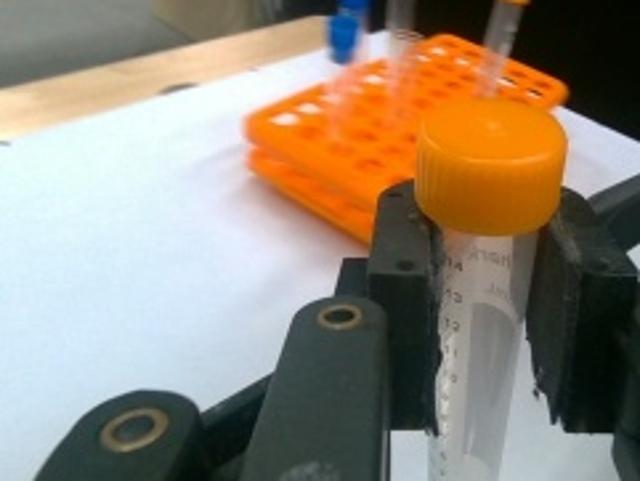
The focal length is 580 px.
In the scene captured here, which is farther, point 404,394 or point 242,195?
point 242,195

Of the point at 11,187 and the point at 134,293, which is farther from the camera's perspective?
the point at 11,187

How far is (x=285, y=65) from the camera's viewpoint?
51.9 centimetres

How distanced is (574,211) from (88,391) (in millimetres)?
230

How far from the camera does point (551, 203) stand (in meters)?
0.084

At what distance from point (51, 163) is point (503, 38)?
0.298m

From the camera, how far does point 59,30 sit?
6.573ft

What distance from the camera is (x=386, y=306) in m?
0.079

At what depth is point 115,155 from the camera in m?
0.392

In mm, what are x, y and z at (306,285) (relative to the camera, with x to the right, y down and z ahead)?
(-6, 24, 316)

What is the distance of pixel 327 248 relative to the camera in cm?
33.9

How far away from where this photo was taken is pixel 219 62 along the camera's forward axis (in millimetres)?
551

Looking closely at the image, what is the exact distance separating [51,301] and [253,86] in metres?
0.254

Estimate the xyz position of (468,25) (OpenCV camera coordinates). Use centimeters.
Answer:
(33.3, -48.3, 123.6)

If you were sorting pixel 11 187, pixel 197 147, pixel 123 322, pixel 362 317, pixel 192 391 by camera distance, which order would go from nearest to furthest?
pixel 362 317 < pixel 192 391 < pixel 123 322 < pixel 11 187 < pixel 197 147

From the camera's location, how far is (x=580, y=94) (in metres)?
1.087

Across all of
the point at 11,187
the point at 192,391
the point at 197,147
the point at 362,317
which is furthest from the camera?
the point at 197,147

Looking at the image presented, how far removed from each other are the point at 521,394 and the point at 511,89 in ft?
0.811

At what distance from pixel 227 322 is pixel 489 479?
19.2 cm

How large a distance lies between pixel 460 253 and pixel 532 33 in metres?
1.197

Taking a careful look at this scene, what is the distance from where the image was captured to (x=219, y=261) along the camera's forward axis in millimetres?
325

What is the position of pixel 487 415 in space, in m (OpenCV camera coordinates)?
(0.031, 0.032, 0.103)

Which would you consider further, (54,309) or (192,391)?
(54,309)
